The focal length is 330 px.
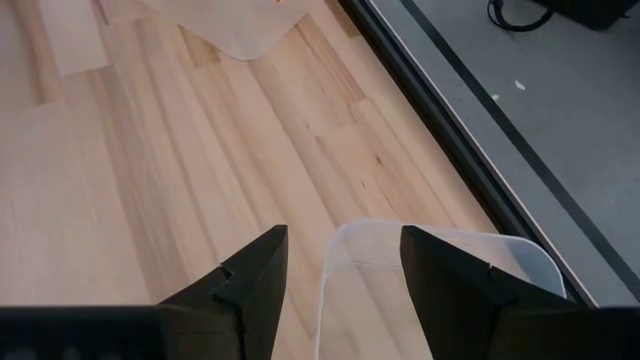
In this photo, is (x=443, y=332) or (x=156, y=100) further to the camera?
(x=156, y=100)

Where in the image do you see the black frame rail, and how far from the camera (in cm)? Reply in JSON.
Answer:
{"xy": [430, 110], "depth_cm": 30.6}

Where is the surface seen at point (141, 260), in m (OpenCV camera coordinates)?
(-0.129, 0.058, 0.234)

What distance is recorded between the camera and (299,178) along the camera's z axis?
278mm

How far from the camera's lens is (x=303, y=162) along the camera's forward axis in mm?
285

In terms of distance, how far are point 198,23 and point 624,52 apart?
216.7 cm

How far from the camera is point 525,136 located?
52.97 inches

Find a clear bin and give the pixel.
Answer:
[375,290]

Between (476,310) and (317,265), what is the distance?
0.630 feet

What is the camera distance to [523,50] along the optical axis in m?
1.55

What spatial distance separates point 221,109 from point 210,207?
0.09m

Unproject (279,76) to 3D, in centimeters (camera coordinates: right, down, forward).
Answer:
(-3.9, -10.3, 32.0)

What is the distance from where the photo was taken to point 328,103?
31.5 centimetres

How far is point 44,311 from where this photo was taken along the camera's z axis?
1.34 inches

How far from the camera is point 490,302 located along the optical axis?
6.1 centimetres

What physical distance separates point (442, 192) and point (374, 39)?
0.18 meters

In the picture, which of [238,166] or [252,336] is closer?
[252,336]

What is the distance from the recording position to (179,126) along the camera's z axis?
0.28m
